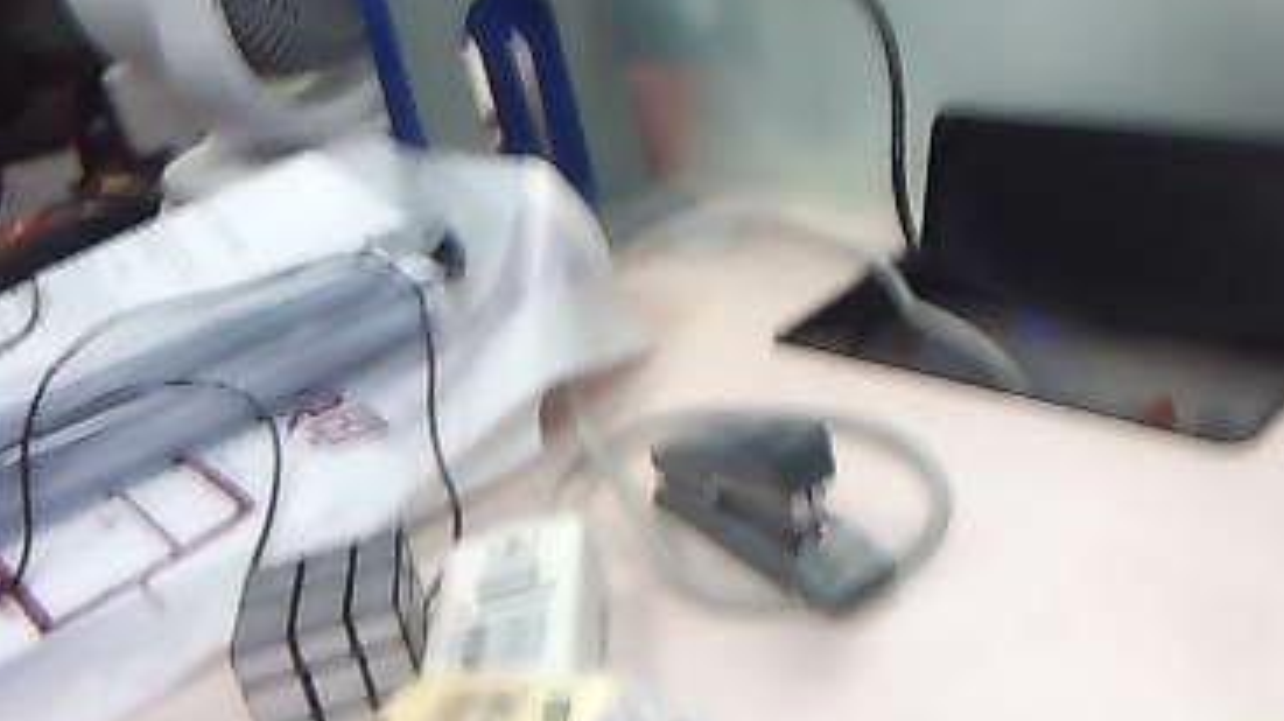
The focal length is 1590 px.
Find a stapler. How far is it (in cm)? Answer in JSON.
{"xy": [746, 484], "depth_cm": 61.0}
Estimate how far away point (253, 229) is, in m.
0.873
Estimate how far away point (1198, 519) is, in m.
0.591
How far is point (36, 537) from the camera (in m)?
0.703
